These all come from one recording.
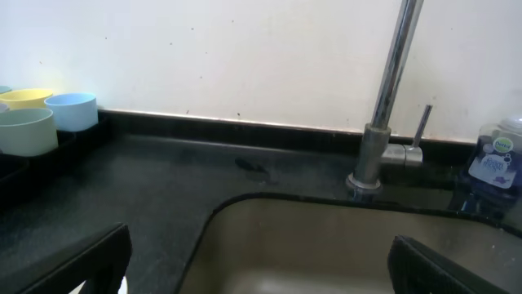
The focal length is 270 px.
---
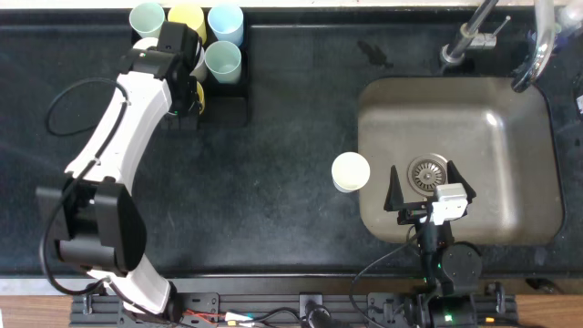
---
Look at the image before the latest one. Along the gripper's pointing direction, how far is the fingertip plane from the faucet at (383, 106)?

28.4 centimeters

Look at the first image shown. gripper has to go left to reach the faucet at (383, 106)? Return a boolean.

False

